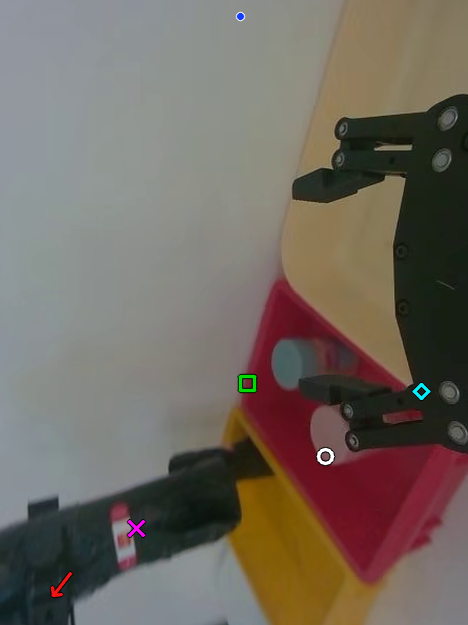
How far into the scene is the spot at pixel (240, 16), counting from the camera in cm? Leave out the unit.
31.7

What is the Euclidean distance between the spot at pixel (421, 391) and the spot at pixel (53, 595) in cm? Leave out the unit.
20.9

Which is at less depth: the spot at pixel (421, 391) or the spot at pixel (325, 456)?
spot at pixel (421, 391)

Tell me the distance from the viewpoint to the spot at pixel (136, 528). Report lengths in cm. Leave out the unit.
23.7

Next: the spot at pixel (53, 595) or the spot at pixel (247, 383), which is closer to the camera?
spot at pixel (53, 595)

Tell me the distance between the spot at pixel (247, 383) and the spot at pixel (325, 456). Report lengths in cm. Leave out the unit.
16.2

